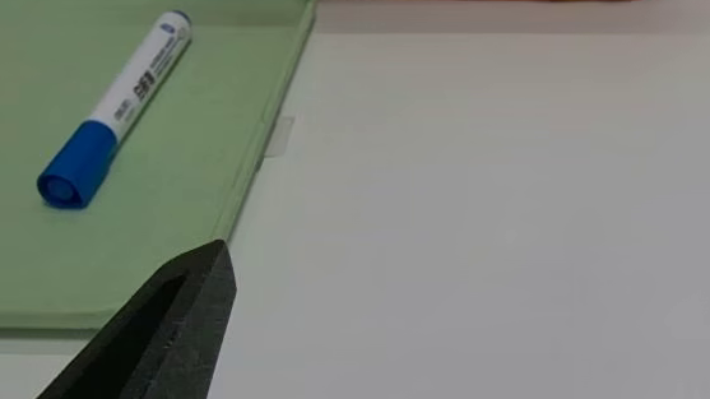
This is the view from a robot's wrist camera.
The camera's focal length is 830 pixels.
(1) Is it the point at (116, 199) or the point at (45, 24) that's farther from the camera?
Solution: the point at (45, 24)
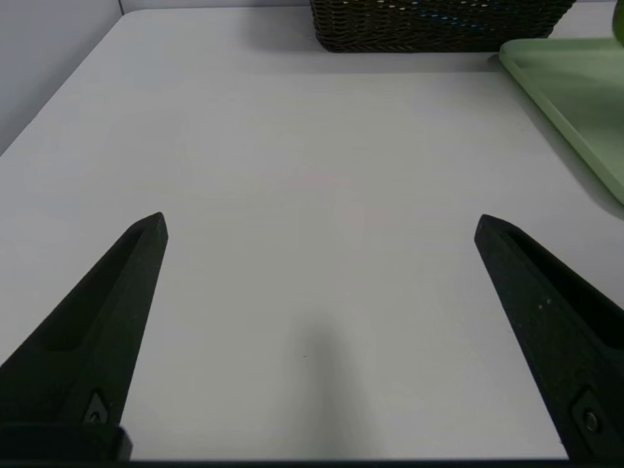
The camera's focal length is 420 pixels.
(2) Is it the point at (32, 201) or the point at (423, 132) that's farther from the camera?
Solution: the point at (423, 132)
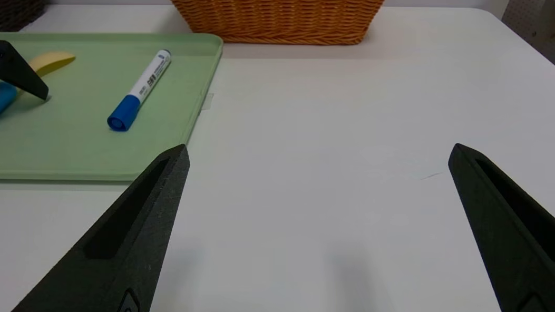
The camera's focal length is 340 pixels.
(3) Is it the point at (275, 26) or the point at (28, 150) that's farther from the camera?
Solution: the point at (275, 26)
